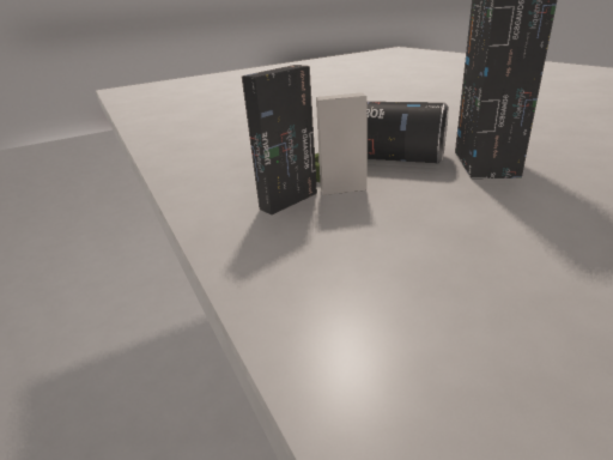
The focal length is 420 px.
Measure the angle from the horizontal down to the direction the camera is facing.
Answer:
approximately 29°
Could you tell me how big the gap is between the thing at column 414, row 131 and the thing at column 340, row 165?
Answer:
approximately 5 cm
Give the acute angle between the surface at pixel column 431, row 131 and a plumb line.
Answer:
approximately 20°
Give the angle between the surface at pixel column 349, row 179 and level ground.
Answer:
approximately 90°
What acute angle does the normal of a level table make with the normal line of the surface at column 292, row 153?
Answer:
approximately 90°
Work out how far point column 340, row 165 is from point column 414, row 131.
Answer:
approximately 10 cm
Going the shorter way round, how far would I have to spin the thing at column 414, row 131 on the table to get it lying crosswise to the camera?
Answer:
approximately 20°
